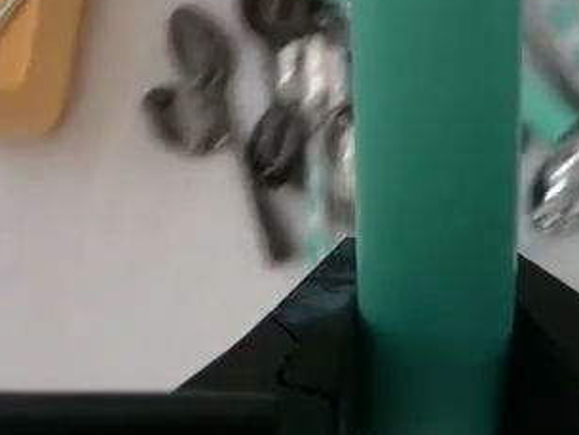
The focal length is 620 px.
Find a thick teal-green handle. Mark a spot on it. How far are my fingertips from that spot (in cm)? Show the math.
Where the fingertips would meet: at (409, 275), depth ~ 11.0 cm
Thick teal-green handle: at (433, 105), depth ~ 6.9 cm
Ahead = object depth - fingertip depth = 6.9 - 11.0 = -4.1 cm
Right of the fingertips ~ -0.1 cm
Down from the fingertips ~ -2.6 cm
Distance = sqrt(ahead**2 + right**2 + down**2) = sqrt((-4.1)**2 + (-0.1)**2 + (-2.6)**2) = 4.9 cm
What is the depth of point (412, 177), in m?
0.07
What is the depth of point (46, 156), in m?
0.42
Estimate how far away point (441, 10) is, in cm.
6.6
